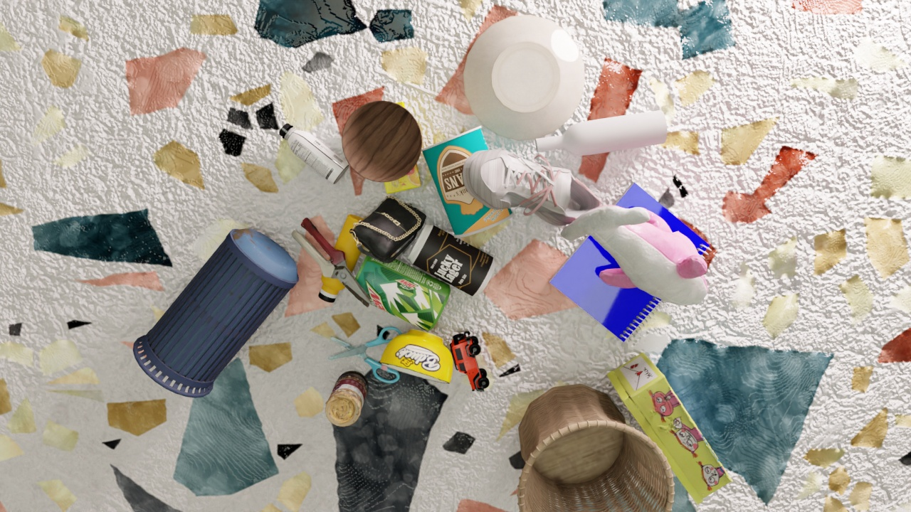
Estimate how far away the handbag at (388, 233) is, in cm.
101.8
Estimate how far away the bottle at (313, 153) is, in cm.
102.1
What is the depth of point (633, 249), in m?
0.93
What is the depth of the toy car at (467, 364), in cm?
108.1
